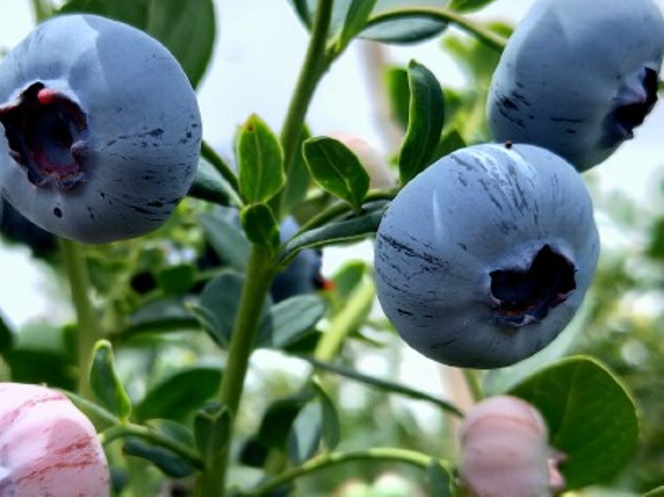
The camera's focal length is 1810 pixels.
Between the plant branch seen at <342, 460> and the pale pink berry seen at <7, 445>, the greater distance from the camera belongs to the plant branch.
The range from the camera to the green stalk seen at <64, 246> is 176 millimeters.
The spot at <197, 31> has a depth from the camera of 143 millimeters.
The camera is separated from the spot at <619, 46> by 132 millimeters.
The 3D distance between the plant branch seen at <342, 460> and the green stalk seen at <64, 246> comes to 37 millimeters.
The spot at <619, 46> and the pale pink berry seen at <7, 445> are 52 millimeters apart.
